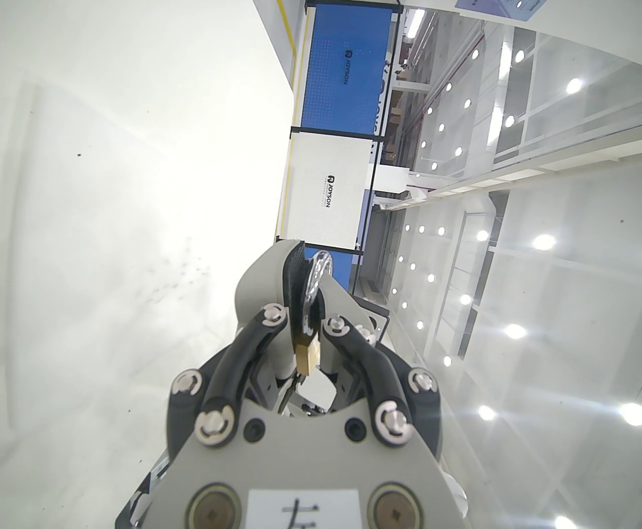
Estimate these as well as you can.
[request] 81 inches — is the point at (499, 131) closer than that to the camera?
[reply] no
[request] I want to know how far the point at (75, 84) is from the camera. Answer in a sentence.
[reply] The point at (75, 84) is at a depth of 12.2 centimetres.
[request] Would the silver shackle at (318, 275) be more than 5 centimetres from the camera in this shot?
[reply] yes
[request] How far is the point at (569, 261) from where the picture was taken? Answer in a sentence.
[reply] The point at (569, 261) is at a depth of 317.0 centimetres.
